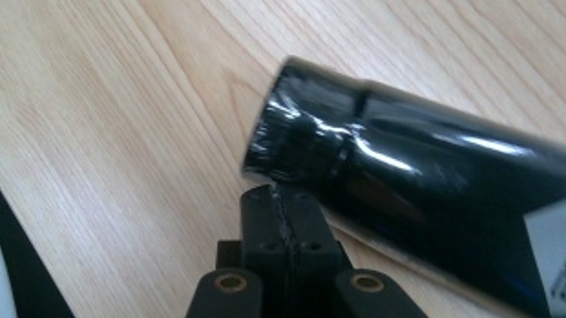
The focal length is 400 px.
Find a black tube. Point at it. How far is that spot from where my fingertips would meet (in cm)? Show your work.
Where the fingertips would meet: at (271, 218), depth ≈ 11.2 cm
Black tube: at (497, 205), depth ≈ 10.0 cm
Forward = object depth − fingertip depth = 10.0 − 11.2 = -1.2 cm
Right of the fingertips ≈ 5.7 cm
Down from the fingertips ≈ -0.4 cm
Distance = √(forward² + right² + down²) = √((-1.2)² + 5.7² + (-0.4)²) = 5.8 cm
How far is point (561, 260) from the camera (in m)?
0.097
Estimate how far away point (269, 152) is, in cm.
9.6
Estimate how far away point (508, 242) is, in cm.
10.0
